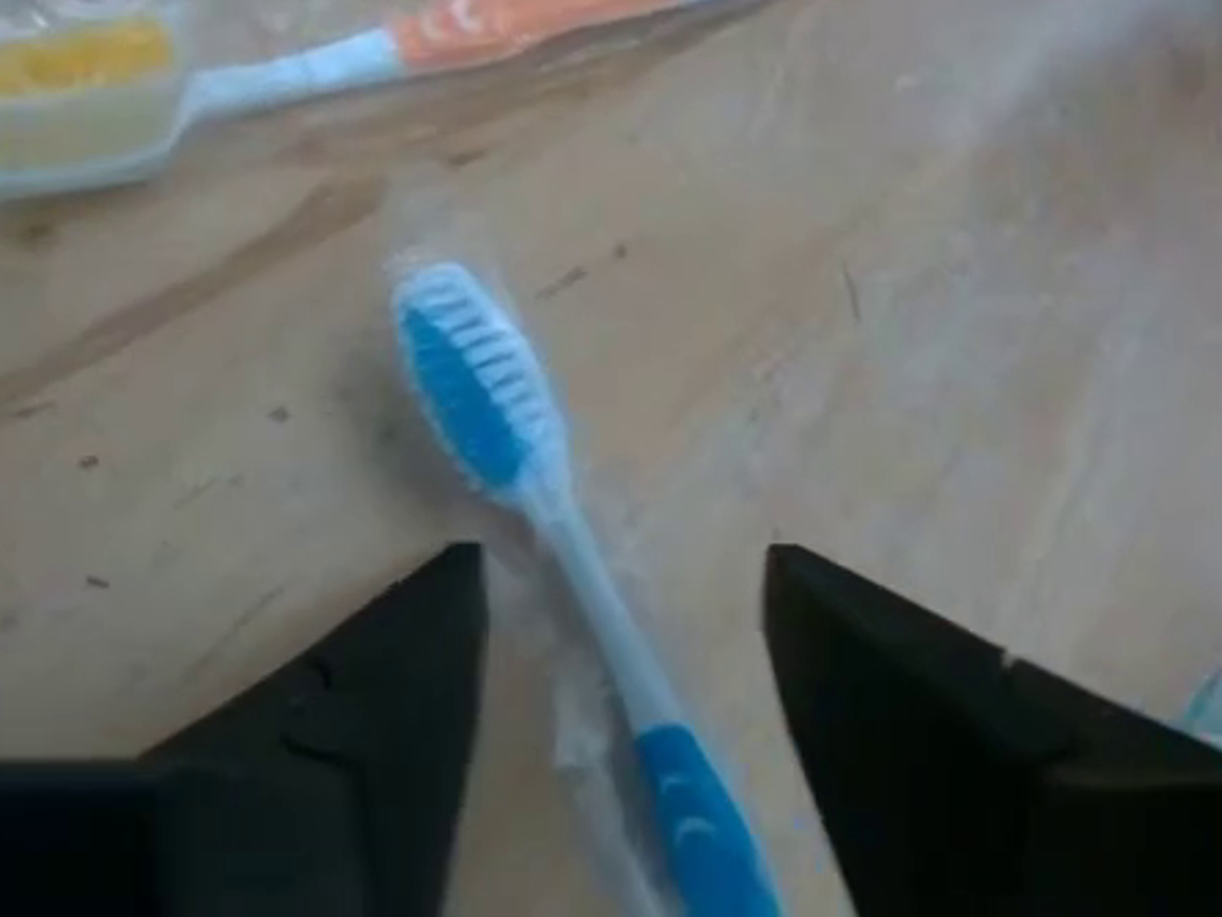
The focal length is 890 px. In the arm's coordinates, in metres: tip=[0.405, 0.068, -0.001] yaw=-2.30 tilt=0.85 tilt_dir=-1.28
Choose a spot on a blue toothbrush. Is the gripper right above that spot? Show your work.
Blue toothbrush: at (531, 479)
Where the gripper would land: (621, 578)
Offset right in the picture ≈ -0.017 m
Offset up in the picture ≈ 0.009 m
Picture right, in the arm's axes = (cos(yaw), sin(yaw)) = (cos(-2.30), sin(-2.30)) = (-0.666, -0.746)
Picture up, in the arm's axes = (-sin(yaw), cos(yaw)) = (0.746, -0.666)
Move = offset right × picture right + offset up × picture up = -0.017 × (-0.666, -0.746) + 0.009 × (0.746, -0.666) = (0.018, 0.007) m
New position = tip + move = (0.405, 0.068) + (0.018, 0.007) = (0.423, 0.075) m
Distance to move = √(0.018² + 0.007²) = 0.019 m
Lined up (within 0.02 m)? 0.019 < 0.02, so yes
